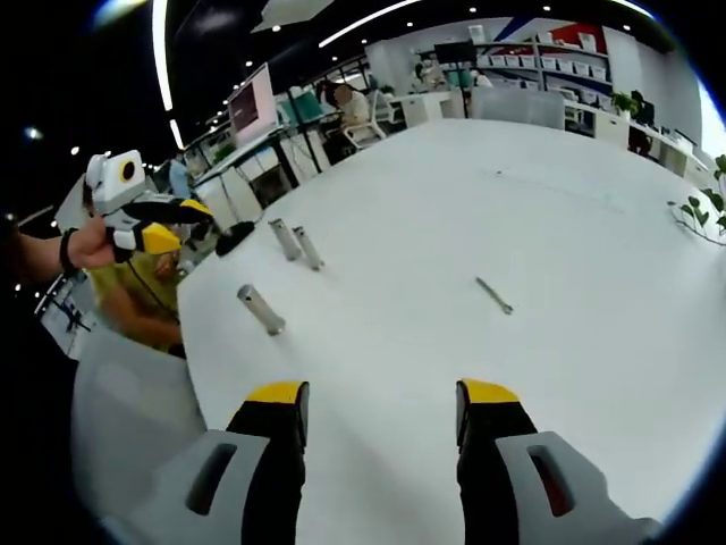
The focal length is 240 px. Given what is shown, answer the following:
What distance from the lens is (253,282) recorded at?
1.098 feet

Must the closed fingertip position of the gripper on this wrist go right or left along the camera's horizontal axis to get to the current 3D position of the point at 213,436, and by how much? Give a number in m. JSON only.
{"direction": "left", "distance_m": 0.056}

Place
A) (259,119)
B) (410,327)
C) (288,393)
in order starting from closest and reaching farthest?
1. (288,393)
2. (410,327)
3. (259,119)

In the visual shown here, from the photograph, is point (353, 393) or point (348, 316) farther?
point (348, 316)

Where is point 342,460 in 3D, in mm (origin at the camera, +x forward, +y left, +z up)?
(139, 25, -135)

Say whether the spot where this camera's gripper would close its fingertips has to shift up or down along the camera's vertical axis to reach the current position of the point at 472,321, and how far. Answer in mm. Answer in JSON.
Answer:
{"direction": "up", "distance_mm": 23}

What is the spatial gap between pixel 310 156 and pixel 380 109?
73.63 inches

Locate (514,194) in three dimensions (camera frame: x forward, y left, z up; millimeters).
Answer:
(319, -220, 130)

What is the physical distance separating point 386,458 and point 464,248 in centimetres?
22.8

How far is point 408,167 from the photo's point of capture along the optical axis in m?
0.496

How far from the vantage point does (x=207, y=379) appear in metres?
0.220

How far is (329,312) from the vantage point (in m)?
0.250

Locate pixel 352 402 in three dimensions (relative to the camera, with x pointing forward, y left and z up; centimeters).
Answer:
(17.3, 1.8, -10.0)

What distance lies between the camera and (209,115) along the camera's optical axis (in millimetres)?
3265

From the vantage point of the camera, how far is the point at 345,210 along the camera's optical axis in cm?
41.5

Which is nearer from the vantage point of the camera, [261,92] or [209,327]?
[209,327]

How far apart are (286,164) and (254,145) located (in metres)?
0.298

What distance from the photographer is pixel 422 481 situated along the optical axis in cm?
11.5

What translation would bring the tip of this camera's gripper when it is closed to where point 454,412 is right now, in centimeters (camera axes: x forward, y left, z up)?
(2.1, -5.3, -3.5)

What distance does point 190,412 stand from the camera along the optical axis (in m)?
0.192

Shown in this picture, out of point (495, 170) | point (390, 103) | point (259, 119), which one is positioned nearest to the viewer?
point (495, 170)

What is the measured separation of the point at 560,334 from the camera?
0.156 m

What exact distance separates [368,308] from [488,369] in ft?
0.424

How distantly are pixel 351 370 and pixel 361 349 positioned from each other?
0.022 m

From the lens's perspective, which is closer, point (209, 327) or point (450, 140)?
point (209, 327)

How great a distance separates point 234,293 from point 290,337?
16.5cm

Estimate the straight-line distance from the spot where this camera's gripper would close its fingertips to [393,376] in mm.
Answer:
59
